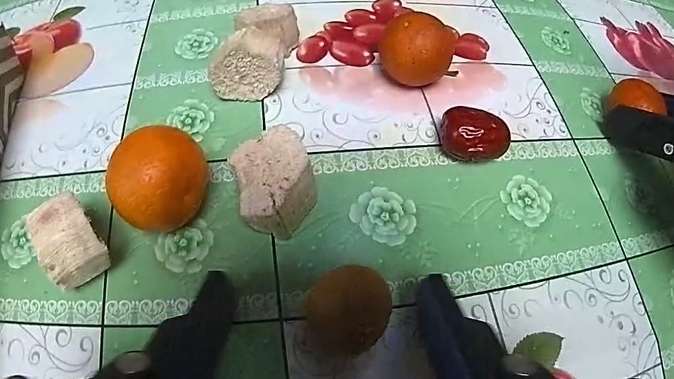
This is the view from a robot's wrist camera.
- the brown round fruit @ (350,302) - width: 2.3 centimeters.
- straight-line distance the brown round fruit @ (350,302) to the large orange @ (155,178): 6.5 centimeters.
